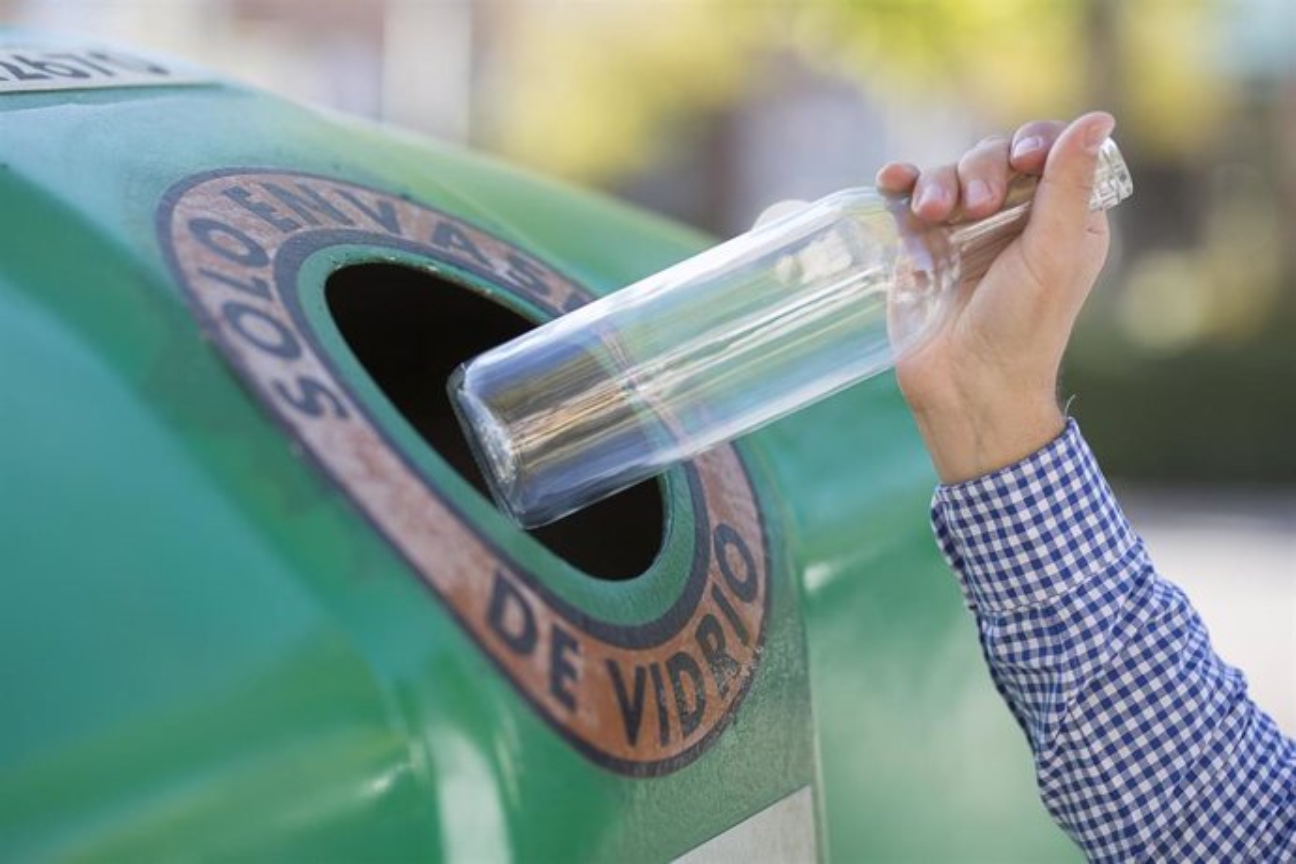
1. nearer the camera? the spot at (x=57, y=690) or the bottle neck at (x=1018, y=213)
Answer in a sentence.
The nearer one is the spot at (x=57, y=690).
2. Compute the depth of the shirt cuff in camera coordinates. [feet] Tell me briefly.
4.6 feet or so.
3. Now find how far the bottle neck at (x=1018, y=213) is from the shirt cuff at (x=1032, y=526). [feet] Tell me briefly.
About 0.5 feet, straight-line.
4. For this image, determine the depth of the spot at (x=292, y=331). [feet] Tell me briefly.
Maybe 4.1 feet.
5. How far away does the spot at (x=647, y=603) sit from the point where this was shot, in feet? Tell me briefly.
Estimated at 4.2 feet.
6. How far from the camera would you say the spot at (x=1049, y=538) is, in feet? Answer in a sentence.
Its depth is about 4.6 feet.
